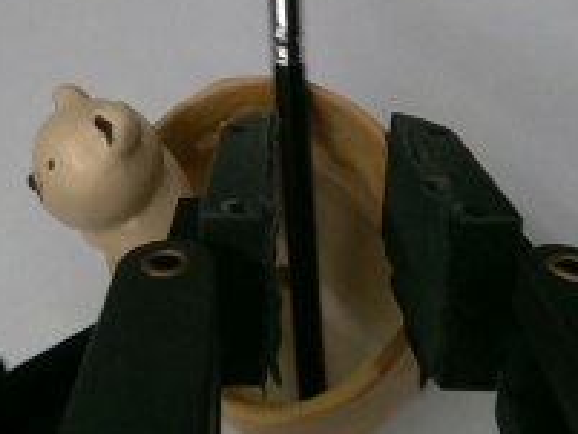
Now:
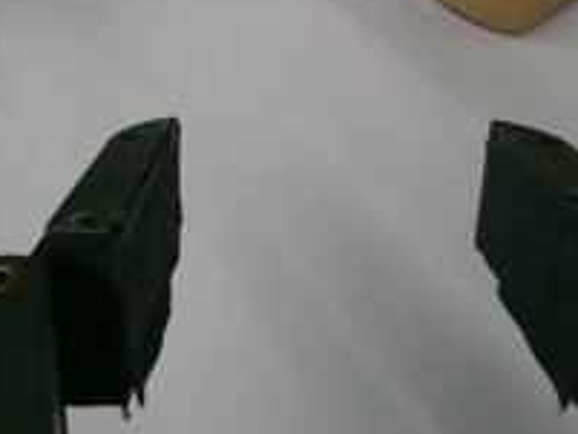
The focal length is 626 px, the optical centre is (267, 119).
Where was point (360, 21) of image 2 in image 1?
hidden
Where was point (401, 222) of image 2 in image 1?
out of view
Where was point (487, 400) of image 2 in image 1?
out of view
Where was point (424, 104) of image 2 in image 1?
out of view
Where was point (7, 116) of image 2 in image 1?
out of view
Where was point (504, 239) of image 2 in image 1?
on the gripper
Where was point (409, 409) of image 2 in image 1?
out of view
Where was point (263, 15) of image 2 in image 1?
hidden
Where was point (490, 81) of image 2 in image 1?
out of view
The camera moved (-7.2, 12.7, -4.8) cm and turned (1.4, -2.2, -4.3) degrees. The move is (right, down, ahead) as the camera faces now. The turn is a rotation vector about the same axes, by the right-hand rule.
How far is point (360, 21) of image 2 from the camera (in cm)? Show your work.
Same point in image 1: hidden, so can't triangulate
Depth by eye ~ 23.1 cm
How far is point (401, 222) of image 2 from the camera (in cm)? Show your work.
Same point in image 1: out of view, so can't triangulate
Depth by eye ~ 18.3 cm
